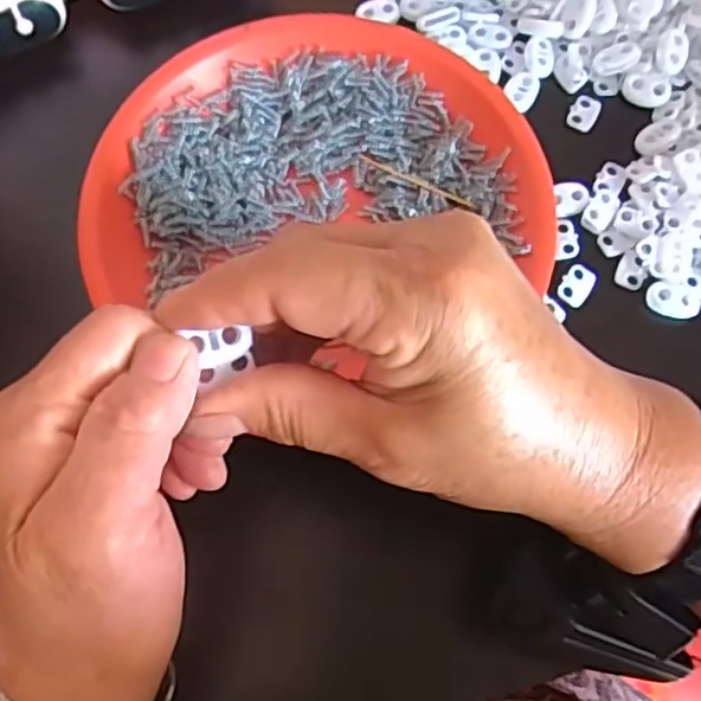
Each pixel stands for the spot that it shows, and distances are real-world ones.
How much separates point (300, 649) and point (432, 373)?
28.1 cm

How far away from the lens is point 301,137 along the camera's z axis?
340mm

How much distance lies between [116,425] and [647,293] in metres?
0.24

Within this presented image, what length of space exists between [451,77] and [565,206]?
7.8 cm

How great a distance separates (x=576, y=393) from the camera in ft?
0.64

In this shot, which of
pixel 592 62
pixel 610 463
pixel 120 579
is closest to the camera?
pixel 120 579

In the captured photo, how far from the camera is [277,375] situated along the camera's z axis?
20.1cm

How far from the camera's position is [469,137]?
1.088 ft

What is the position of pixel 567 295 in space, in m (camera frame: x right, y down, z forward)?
(0.096, -0.024, 0.324)

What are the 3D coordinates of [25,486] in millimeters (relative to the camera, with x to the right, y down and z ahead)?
(-79, 33, 177)

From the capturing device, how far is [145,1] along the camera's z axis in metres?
0.36

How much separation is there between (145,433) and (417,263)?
3.12 inches

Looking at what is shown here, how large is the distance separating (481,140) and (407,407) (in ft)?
0.61

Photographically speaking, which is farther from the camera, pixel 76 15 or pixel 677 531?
pixel 76 15

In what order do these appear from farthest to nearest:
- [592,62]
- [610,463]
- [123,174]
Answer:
[592,62] > [123,174] > [610,463]

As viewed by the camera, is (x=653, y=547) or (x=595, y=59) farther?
(x=595, y=59)

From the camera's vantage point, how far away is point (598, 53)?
35.6 cm

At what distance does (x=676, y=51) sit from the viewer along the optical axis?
1.131 feet

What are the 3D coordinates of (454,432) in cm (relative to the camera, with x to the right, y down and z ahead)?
(2.6, 2.1, 18.4)

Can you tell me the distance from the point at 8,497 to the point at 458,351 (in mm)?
114

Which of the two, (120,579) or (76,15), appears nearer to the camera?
(120,579)

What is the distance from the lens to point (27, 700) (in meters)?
0.19

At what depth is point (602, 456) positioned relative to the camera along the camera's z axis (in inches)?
7.98
